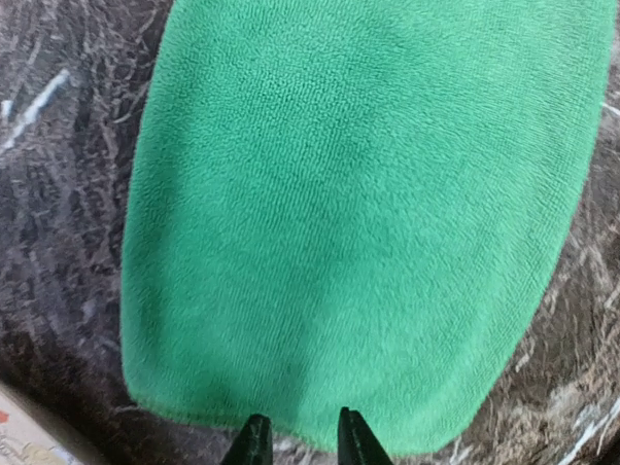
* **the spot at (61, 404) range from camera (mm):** 149
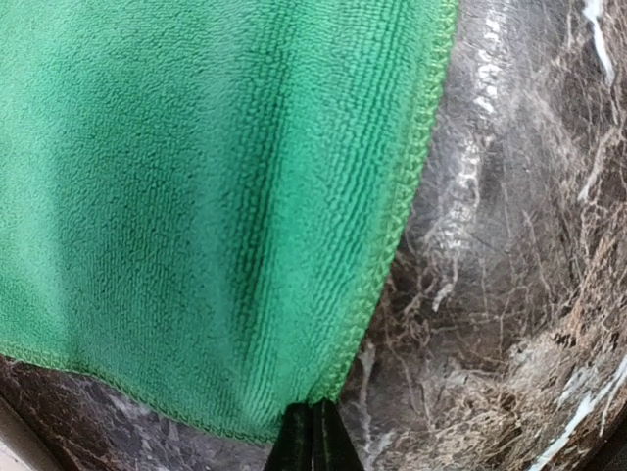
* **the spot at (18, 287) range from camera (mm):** 88
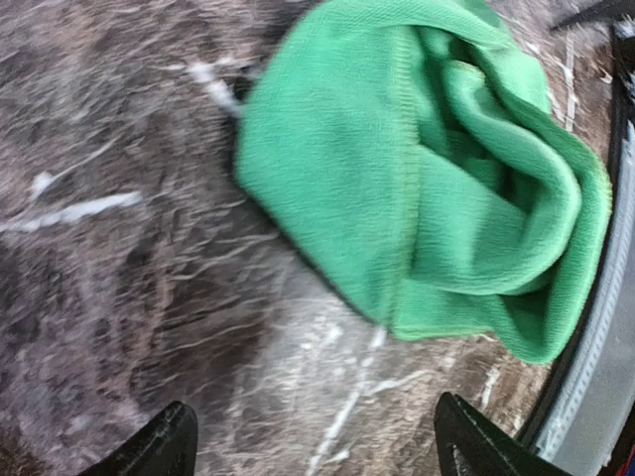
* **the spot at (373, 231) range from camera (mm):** 124
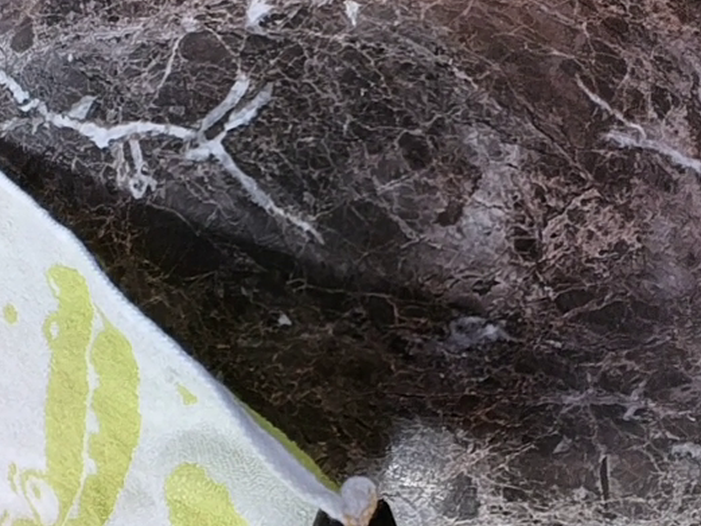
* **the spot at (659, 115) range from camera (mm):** 112
